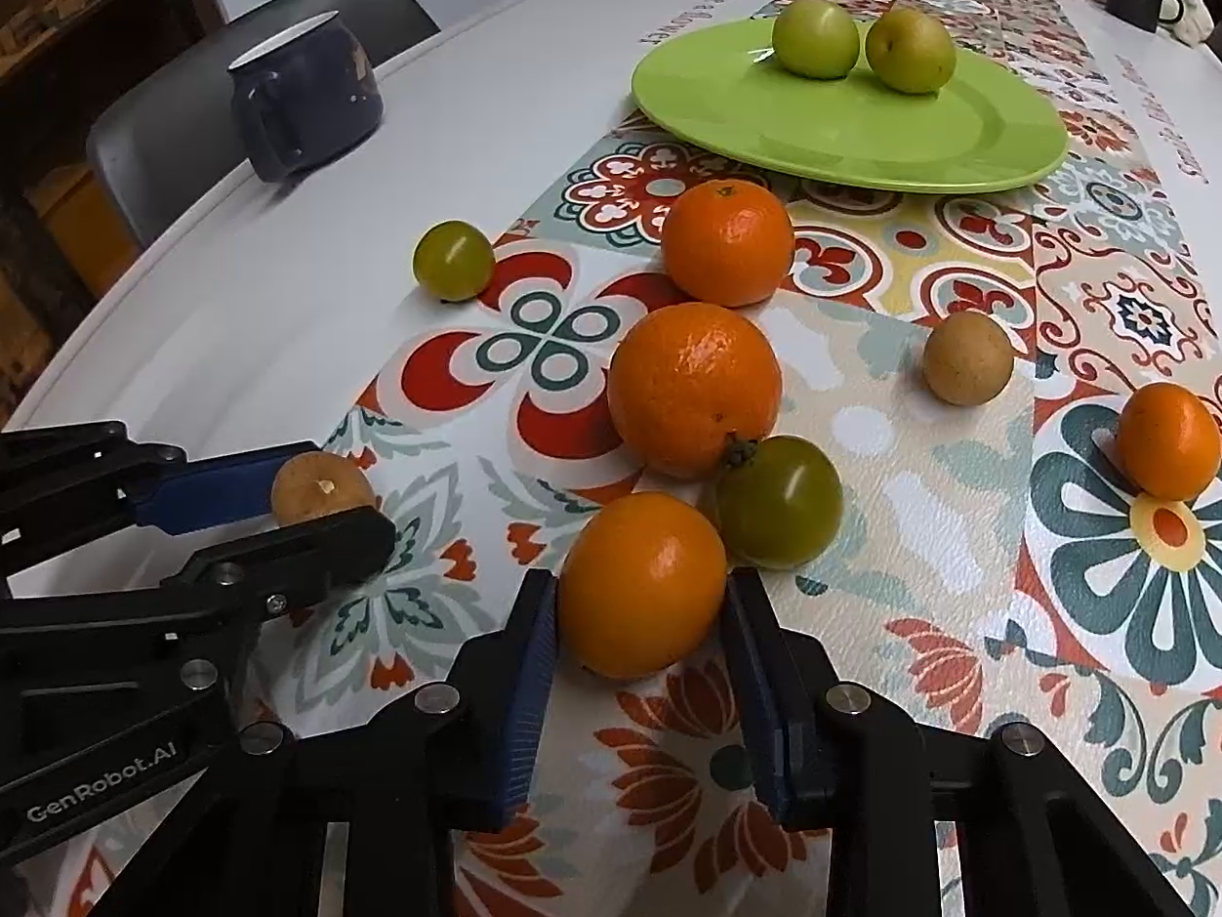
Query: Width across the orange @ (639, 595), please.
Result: My estimate is 1 inch.
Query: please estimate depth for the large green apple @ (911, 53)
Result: Around 9 inches.
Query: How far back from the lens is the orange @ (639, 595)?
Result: Close to 4 inches.
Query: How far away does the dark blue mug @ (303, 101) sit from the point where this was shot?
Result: Its depth is about 10 inches.
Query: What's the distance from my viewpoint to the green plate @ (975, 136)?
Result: Maybe 9 inches.
